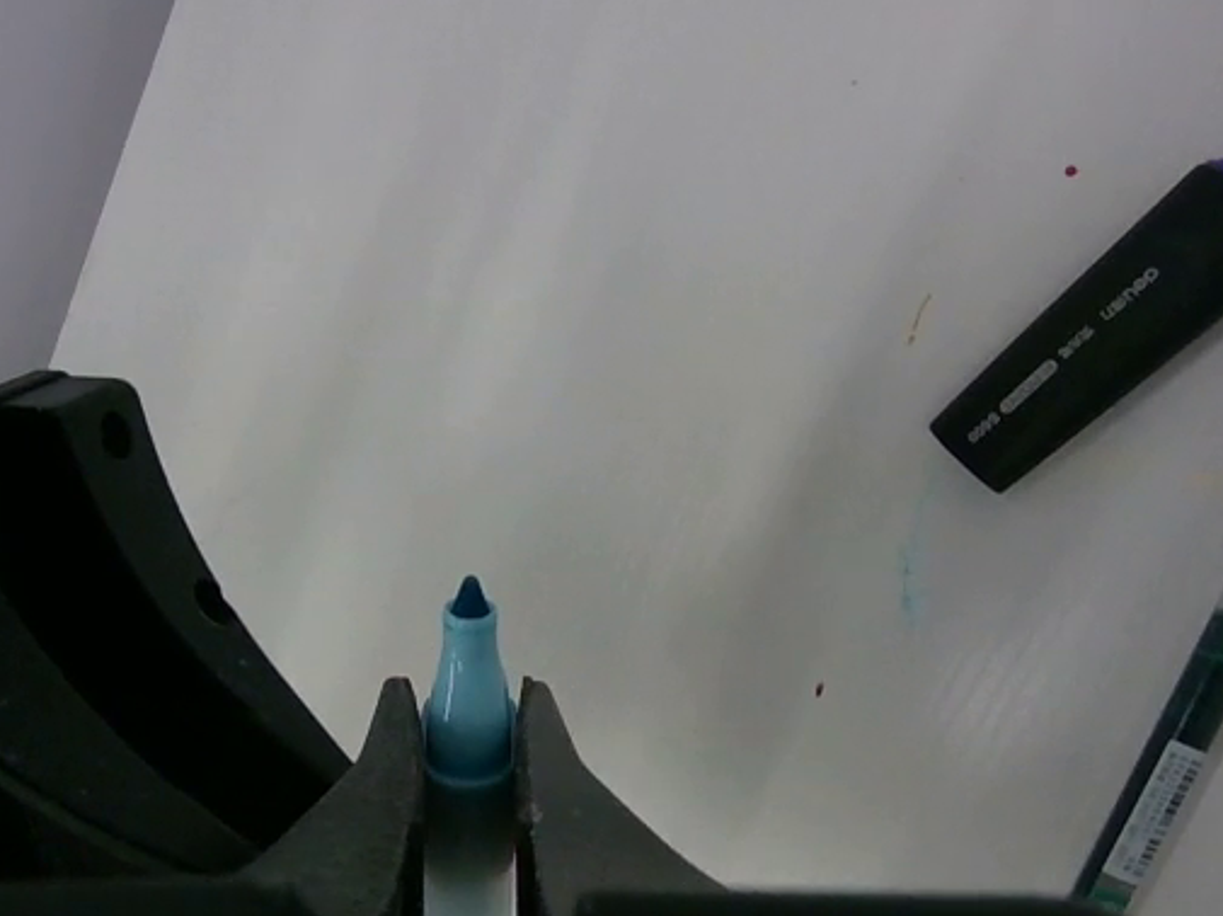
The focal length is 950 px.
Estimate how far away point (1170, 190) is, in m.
0.199
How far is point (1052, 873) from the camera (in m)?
0.202
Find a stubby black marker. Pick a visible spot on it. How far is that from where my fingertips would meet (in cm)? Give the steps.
Where the fingertips would meet: pixel (477, 707), depth ≈ 14.9 cm
Stubby black marker: pixel (1197, 255), depth ≈ 19.0 cm
Forward = object depth - fingertip depth = 19.0 - 14.9 = 4.1 cm
Right of the fingertips ≈ 14.6 cm
Down from the fingertips ≈ -8.6 cm
Distance = sqrt(forward^2 + right^2 + down^2) = sqrt(4.1^2 + 14.6^2 + (-8.6)^2) = 17.4 cm
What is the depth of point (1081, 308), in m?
0.204
